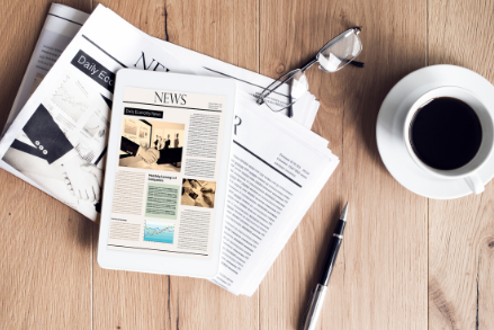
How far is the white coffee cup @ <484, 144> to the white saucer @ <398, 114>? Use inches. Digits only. 3.3
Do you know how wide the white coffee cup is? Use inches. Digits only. 3.4
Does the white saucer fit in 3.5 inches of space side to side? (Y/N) N
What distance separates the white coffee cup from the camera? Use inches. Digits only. 19.8
